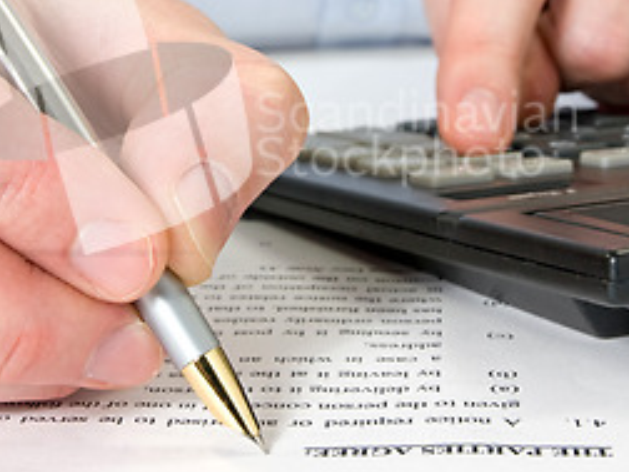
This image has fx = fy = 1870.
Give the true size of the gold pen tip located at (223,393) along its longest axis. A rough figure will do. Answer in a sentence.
The true length of the gold pen tip located at (223,393), not its pixel size, is 2 cm.
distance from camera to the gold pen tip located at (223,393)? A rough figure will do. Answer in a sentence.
By my estimate, the gold pen tip located at (223,393) is 30 cm from the camera.
